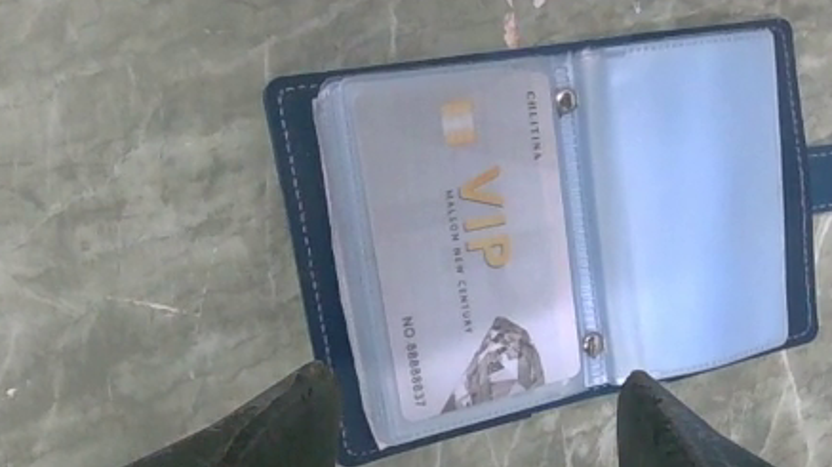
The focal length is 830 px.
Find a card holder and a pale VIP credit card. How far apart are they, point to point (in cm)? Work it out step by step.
Card holder: pixel (554, 195), depth ≈ 22.4 cm
Pale VIP credit card: pixel (454, 128), depth ≈ 21.1 cm
Offset across the image ≈ 3.1 cm
Depth offset = 22.4 - 21.1 = 1.3 cm
Straight-line distance = sqrt(offset across the image^2 + depth offset^2) = sqrt(3.1^2 + 1.3^2) = 3.4 cm
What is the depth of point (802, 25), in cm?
25.8
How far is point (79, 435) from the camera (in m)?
0.203
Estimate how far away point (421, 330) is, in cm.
21.6
